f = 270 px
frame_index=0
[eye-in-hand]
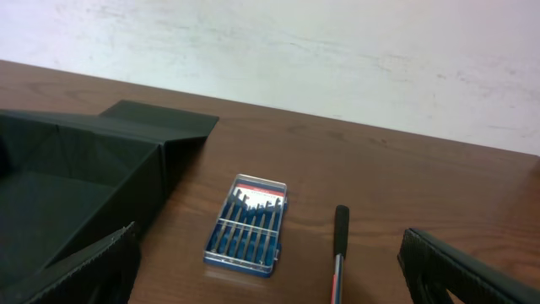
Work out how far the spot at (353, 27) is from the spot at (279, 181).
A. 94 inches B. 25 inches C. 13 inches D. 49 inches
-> C.
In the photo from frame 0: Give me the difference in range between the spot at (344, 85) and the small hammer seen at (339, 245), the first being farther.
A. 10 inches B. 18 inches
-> A.
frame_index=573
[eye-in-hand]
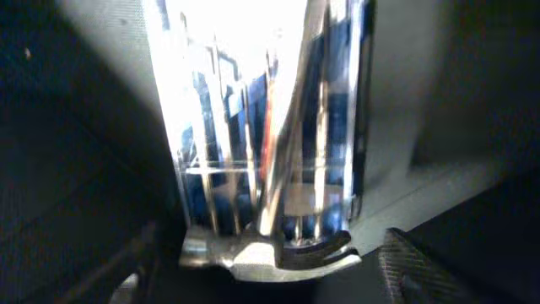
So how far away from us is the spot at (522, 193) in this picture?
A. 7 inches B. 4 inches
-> B.
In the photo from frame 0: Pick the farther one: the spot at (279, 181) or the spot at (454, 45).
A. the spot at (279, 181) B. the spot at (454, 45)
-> B.
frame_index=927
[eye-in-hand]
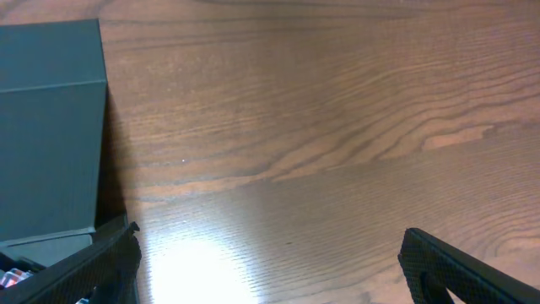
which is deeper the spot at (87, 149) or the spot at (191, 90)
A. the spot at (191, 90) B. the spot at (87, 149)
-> A.
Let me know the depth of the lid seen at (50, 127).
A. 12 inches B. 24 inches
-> A.
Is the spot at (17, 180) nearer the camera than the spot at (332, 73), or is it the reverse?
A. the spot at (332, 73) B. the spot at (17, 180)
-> B.
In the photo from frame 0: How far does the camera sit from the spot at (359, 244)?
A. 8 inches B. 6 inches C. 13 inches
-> C.
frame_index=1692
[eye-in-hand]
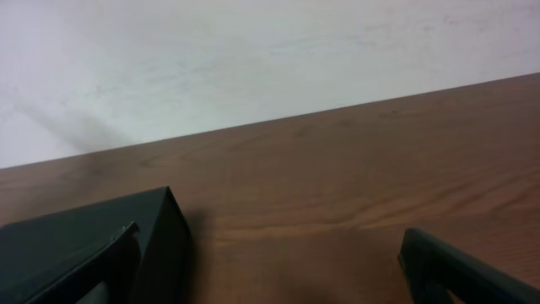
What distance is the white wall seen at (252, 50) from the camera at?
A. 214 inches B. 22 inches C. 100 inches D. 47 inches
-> B.
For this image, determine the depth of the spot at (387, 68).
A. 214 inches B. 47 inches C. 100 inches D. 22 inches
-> D.
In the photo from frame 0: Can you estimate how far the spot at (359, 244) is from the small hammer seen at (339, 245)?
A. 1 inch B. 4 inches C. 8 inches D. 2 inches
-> A.
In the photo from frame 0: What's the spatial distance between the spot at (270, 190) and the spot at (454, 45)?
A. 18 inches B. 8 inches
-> A.
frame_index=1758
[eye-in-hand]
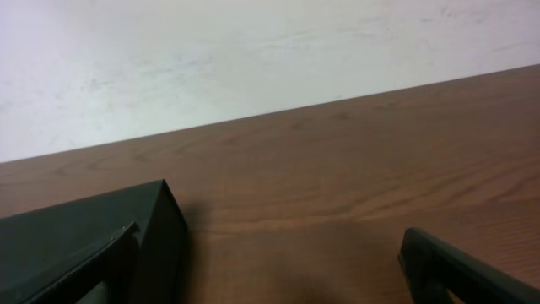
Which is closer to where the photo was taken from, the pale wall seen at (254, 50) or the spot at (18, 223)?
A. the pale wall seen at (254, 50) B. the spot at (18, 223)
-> B.
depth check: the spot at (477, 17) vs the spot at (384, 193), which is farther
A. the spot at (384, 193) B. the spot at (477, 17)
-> B.
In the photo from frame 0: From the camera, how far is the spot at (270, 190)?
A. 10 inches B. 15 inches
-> B.
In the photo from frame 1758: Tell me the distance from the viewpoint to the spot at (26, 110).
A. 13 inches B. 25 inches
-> B.
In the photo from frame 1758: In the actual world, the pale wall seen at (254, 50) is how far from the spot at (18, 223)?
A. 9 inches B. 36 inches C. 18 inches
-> C.
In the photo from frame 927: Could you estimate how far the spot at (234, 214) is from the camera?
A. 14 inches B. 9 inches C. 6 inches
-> A.
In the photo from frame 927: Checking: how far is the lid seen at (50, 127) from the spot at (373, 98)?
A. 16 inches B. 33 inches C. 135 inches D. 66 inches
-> A.
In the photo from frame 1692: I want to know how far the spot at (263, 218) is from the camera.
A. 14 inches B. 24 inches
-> A.
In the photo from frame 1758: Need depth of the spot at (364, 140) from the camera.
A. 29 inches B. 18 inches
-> B.
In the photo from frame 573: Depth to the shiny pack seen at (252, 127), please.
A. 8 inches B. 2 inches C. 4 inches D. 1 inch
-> C.
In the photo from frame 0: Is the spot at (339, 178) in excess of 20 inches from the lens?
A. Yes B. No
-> B.
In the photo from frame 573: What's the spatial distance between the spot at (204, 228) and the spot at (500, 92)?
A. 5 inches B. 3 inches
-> A.
